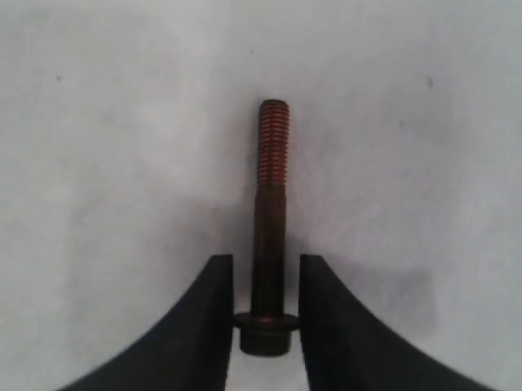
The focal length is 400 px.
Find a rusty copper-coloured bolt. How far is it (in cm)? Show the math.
Position in the image: (265, 326)
Endpoints: (266, 100), (266, 355)
Size in pixels = 355 - 100 = 255 px
Real size ≈ 7.0 cm
Depth = focal length * real size / size in pixels = 400 * 7.0 / 255 = 11.0 cm
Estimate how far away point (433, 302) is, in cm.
12.4
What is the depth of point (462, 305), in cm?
12.5
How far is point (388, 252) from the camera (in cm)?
12.4
